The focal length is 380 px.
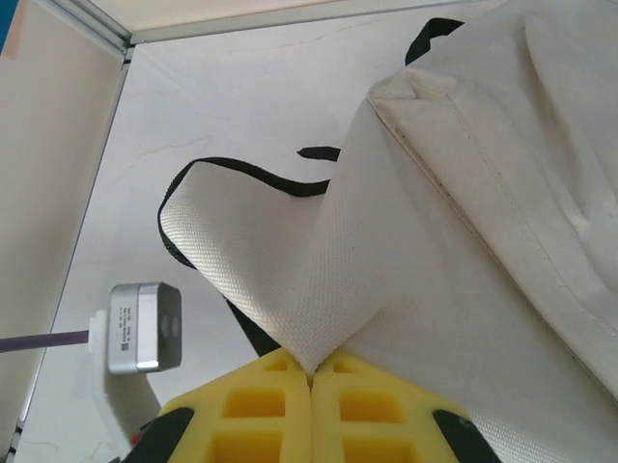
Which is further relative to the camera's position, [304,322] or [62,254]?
[62,254]

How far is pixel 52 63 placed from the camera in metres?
0.580

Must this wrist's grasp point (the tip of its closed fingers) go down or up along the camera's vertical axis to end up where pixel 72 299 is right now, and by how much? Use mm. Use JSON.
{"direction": "down", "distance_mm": 66}

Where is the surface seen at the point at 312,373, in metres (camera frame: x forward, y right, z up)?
(0.076, 0.001, -0.029)

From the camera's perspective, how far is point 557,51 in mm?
293

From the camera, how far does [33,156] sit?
0.573 metres

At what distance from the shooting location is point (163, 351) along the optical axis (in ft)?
0.598

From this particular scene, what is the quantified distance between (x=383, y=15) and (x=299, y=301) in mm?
428

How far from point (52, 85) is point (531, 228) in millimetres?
678

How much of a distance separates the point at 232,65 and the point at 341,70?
0.164 metres

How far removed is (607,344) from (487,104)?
0.565ft

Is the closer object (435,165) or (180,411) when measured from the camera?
(180,411)

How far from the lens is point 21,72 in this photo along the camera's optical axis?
0.546m

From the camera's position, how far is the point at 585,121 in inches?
10.88

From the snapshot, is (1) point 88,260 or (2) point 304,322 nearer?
(2) point 304,322

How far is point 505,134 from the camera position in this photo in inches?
10.52

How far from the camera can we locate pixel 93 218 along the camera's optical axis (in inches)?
22.29

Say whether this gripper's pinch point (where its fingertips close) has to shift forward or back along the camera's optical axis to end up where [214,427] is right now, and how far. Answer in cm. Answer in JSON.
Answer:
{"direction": "back", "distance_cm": 3.5}

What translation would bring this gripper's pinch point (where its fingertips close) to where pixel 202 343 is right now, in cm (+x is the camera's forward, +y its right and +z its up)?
(34.1, -12.2, -9.6)

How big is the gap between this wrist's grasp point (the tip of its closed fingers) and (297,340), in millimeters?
17

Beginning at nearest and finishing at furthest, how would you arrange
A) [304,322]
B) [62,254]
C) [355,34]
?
[304,322]
[355,34]
[62,254]

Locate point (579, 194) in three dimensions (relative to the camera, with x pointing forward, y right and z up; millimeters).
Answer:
(264, 192, 26)

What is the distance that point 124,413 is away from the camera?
17.3cm

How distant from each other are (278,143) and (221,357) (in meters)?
0.253

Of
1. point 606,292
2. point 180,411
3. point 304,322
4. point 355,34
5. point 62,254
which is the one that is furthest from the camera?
point 62,254

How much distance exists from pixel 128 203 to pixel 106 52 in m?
0.307

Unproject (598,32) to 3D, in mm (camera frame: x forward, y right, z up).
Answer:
(300, 232, 159)
